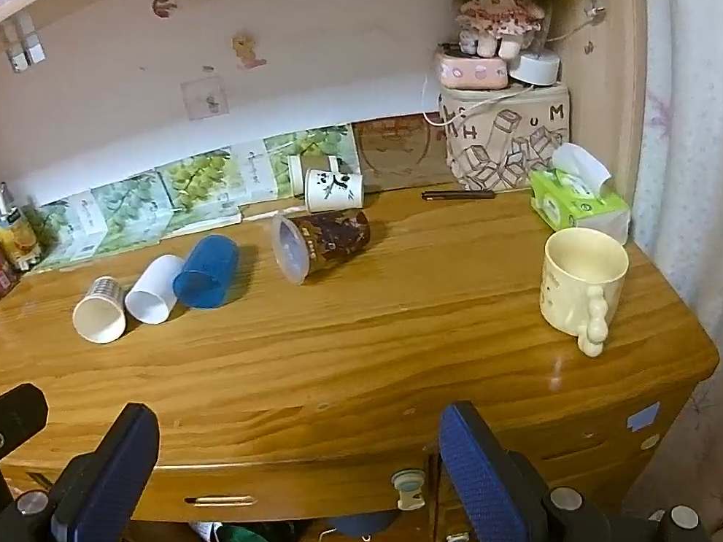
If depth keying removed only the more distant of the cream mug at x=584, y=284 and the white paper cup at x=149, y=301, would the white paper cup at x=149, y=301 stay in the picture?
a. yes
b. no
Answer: b.
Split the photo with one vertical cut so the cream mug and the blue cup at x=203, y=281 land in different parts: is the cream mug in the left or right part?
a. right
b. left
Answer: a.
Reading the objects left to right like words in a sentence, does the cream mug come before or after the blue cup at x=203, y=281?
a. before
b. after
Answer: b.
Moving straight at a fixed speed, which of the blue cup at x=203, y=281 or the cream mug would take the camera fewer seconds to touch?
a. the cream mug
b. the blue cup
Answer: a.
